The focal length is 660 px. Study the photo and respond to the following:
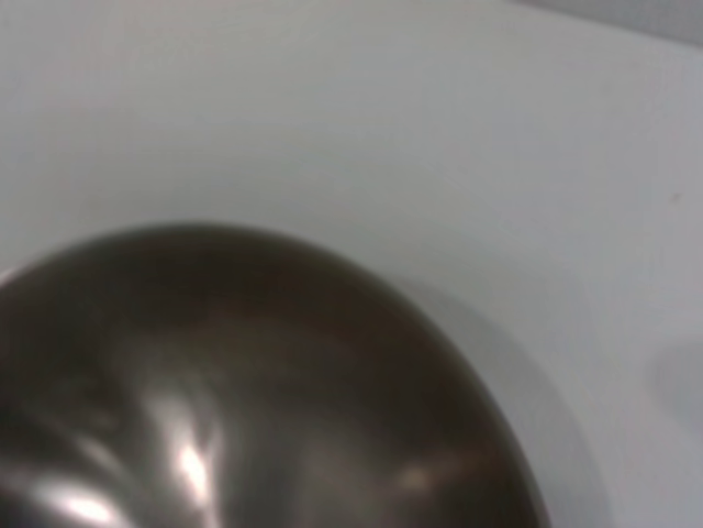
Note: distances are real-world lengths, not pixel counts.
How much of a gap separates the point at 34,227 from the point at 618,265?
268mm

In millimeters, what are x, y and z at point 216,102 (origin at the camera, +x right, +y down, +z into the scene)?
(-73, -84, 345)

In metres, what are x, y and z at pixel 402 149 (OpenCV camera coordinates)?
(0.021, -0.056, 0.322)

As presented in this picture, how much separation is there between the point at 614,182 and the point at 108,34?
278mm

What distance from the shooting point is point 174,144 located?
33.5 centimetres

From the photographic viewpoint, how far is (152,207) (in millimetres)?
320

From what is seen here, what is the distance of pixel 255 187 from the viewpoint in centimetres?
32.0

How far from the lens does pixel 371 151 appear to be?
0.324 metres

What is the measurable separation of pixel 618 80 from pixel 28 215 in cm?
29.3

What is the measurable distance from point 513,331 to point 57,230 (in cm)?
21.6

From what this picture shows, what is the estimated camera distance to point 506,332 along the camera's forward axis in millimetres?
275

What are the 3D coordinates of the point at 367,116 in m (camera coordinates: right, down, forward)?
(0.004, -0.075, 0.333)

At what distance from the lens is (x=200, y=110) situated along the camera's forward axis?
0.344 metres

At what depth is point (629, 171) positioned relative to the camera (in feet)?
0.991

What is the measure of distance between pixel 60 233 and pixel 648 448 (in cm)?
27.0

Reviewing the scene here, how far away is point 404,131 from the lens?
327mm

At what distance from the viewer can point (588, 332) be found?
271mm

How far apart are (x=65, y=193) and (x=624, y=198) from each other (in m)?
0.263
